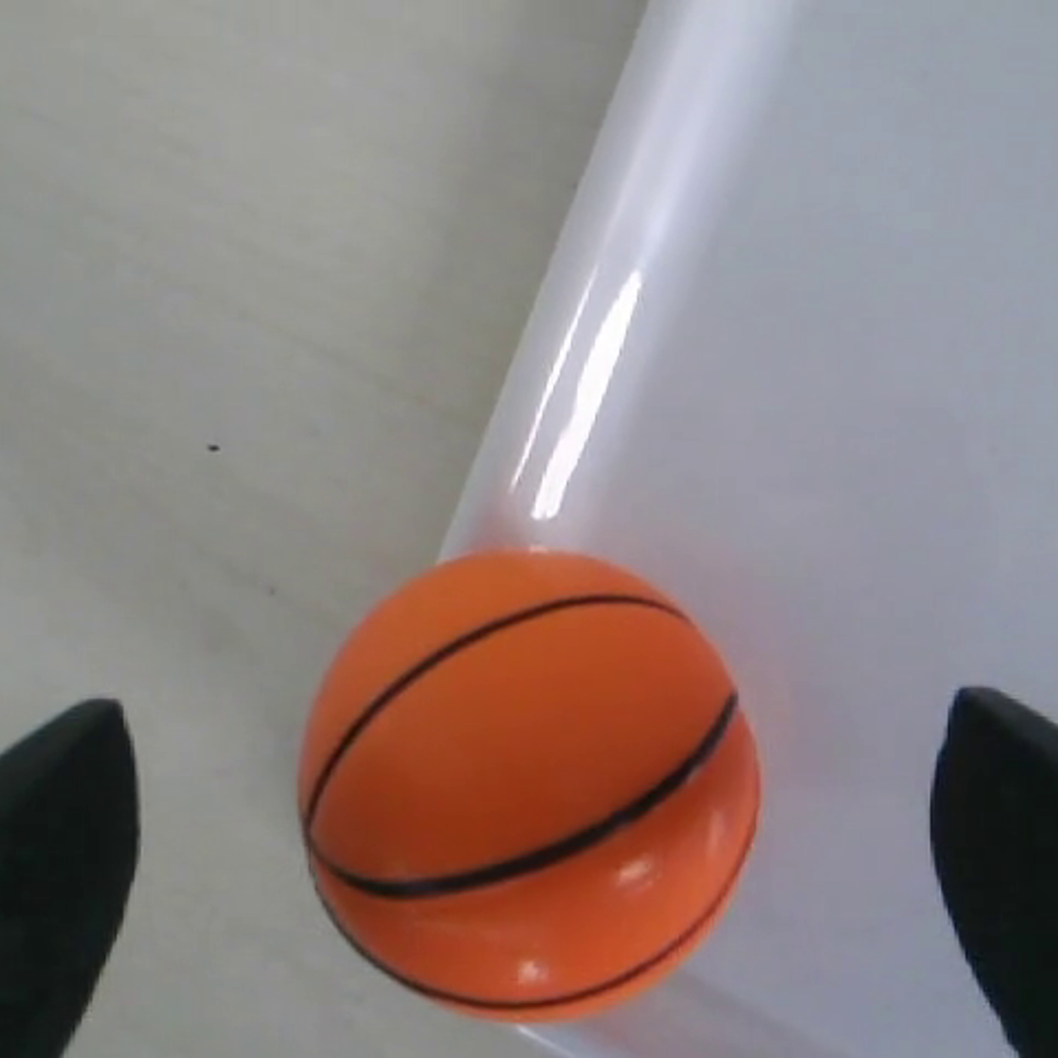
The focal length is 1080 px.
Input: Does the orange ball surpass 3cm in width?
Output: Yes
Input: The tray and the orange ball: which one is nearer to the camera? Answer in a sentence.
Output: The closer one is the orange ball.
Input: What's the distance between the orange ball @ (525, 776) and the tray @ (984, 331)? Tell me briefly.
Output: About 9.1cm apart.
